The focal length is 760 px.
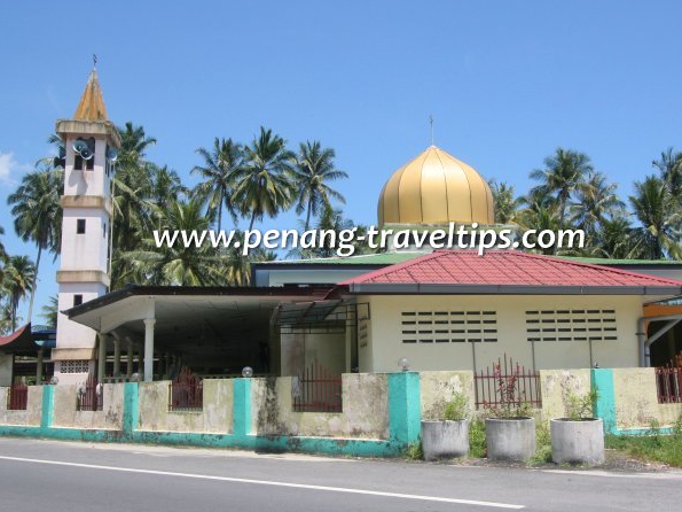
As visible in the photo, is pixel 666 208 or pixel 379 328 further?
pixel 666 208

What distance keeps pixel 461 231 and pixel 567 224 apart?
2809 centimetres

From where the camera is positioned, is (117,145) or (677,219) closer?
(117,145)

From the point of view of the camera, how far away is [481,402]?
13.5 metres

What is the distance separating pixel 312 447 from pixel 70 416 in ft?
26.3

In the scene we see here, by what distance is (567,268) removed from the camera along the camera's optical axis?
17.1m

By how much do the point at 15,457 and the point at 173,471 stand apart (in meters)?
4.52

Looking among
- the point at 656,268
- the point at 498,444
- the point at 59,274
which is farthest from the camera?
the point at 59,274

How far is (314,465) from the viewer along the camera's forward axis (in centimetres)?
1192

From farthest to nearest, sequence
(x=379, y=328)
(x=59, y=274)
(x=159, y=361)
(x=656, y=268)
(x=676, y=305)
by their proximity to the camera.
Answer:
(x=159, y=361), (x=59, y=274), (x=656, y=268), (x=676, y=305), (x=379, y=328)

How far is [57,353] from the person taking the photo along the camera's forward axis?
30.8m

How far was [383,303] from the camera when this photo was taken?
15.3 m

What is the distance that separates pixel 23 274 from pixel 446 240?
4889 centimetres

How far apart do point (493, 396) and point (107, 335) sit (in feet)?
53.9

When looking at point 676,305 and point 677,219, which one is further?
point 677,219

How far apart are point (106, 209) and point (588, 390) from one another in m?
23.7

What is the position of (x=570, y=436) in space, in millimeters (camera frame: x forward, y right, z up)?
(10979, 3328, -2620)

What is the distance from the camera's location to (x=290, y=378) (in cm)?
1416

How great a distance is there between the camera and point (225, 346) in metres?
31.3

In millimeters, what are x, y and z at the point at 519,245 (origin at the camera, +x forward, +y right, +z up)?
(26641, 6315, 384)

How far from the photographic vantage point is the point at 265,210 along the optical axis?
151 ft

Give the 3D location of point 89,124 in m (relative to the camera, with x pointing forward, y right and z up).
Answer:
(32.40, -10.58, 5.54)

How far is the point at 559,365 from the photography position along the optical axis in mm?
15844
